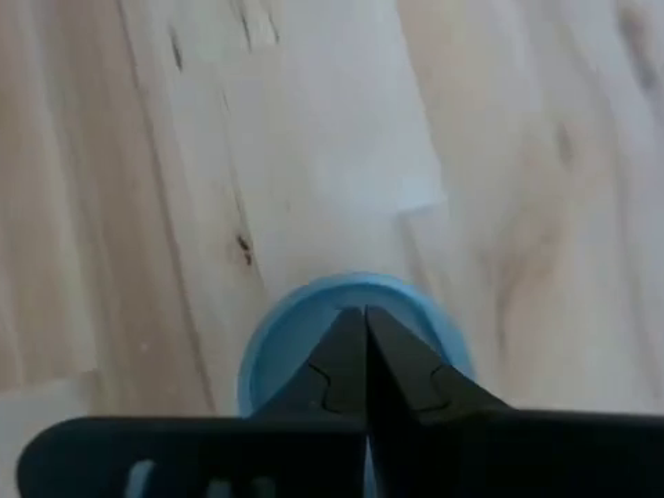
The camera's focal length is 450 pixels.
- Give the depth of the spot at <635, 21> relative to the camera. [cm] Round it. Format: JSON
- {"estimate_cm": 16}
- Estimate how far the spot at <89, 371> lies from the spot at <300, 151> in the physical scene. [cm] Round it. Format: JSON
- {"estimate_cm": 10}
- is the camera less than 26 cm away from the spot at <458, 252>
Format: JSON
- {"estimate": true}
